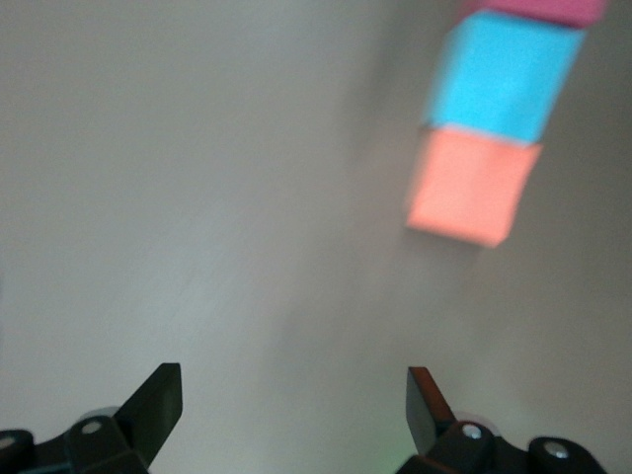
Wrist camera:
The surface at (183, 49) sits 274 mm from the camera.
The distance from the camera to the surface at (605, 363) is 348 mm.
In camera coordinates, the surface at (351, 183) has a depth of 303 mm.
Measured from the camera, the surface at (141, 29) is 271 mm away.
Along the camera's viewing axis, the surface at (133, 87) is 285 mm out.
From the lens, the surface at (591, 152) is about 286 mm away.
